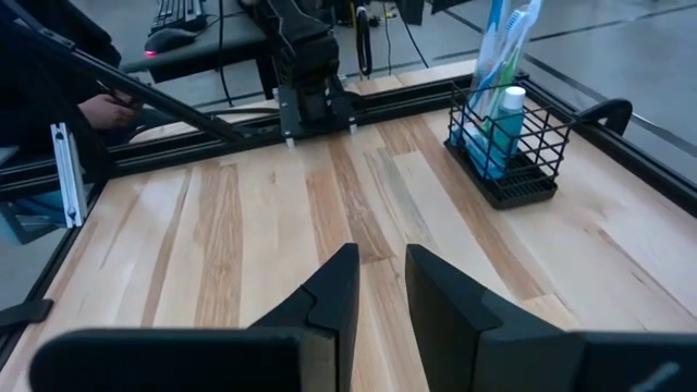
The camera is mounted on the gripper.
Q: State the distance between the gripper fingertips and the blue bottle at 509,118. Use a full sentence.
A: Measured at the fingertips, my distance to the blue bottle at 509,118 is 38 centimeters.
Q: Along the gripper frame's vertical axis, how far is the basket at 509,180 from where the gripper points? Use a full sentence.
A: In the end effector's frame, the vertical correction needed to align with the basket at 509,180 is 8 centimeters down.
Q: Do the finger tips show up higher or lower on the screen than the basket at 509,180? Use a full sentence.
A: In the camera image, the finger tips appear lower than the basket at 509,180.
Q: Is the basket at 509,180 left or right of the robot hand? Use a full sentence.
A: Relative to the gripper, the basket at 509,180 is on the right.
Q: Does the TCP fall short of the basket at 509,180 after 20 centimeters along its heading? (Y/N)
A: Y
